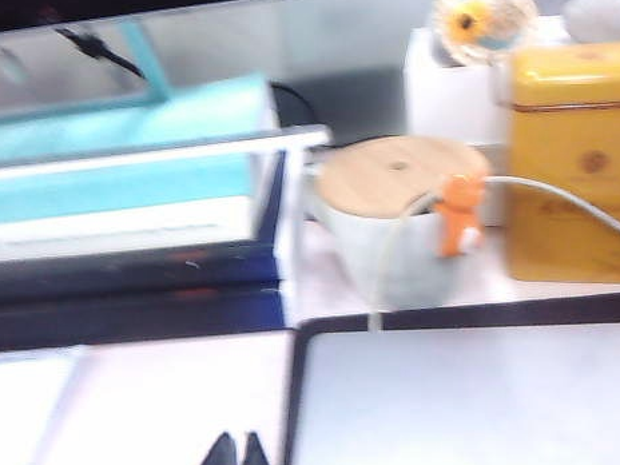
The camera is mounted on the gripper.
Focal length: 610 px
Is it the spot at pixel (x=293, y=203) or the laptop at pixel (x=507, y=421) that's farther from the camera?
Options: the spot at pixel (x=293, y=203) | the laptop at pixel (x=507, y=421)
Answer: the spot at pixel (x=293, y=203)
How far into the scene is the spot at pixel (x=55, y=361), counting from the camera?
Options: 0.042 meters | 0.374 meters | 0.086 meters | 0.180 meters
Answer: 0.374 meters
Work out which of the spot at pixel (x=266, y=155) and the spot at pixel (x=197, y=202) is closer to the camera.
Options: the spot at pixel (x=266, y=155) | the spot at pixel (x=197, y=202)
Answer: the spot at pixel (x=197, y=202)
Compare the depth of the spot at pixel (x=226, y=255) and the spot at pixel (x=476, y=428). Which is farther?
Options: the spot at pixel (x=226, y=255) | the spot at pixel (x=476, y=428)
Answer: the spot at pixel (x=226, y=255)
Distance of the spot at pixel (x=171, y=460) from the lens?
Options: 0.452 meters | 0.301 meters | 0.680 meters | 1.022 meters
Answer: 0.301 meters
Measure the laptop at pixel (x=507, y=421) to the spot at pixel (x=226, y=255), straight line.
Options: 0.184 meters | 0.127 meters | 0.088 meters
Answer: 0.184 meters
